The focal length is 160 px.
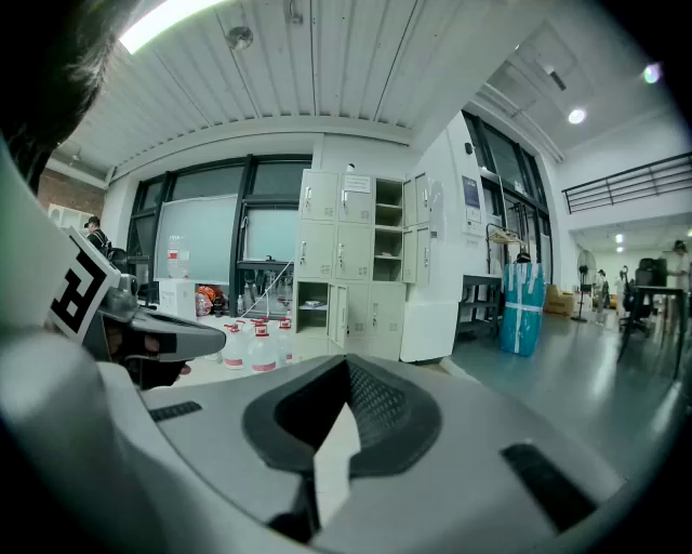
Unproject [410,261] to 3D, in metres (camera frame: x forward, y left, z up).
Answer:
(1.231, -0.519, 0.103)

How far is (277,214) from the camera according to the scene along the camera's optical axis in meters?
1.942

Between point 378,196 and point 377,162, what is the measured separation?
0.609 metres

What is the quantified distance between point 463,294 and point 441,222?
865 mm

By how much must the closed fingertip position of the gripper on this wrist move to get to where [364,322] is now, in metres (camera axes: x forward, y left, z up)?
(1.163, -0.170, -0.337)

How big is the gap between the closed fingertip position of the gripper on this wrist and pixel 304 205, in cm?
130.3

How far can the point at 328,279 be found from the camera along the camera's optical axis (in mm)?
1242

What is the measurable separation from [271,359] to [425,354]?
1307 mm

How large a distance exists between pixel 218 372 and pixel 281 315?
3.475 ft

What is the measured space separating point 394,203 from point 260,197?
1.625m

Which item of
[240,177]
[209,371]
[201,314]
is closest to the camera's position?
[209,371]

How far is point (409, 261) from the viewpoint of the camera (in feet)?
4.078

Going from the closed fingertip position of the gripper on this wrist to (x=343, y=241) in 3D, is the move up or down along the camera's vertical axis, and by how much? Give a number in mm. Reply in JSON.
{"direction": "up", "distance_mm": 306}

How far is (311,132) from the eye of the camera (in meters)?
1.636

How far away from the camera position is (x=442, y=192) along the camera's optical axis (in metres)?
1.389

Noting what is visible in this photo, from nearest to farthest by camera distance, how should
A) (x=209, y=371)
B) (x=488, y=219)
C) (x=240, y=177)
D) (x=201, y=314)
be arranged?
1. (x=209, y=371)
2. (x=201, y=314)
3. (x=240, y=177)
4. (x=488, y=219)

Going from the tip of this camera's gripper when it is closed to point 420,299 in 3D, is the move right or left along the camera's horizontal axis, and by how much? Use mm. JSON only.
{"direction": "right", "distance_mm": 621}

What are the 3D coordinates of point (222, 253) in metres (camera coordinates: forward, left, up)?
(1.870, 1.633, 0.275)

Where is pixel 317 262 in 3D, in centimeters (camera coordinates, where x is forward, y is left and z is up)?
(123.3, 20.9, 9.2)

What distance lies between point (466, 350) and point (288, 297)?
2184 millimetres

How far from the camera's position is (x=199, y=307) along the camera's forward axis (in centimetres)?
158.2

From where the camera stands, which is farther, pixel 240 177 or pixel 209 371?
pixel 240 177

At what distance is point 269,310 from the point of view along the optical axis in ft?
6.766

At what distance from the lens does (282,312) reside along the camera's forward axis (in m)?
2.082

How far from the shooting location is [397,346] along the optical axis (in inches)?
51.14

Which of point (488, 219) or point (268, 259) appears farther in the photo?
point (488, 219)

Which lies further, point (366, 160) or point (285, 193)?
point (285, 193)
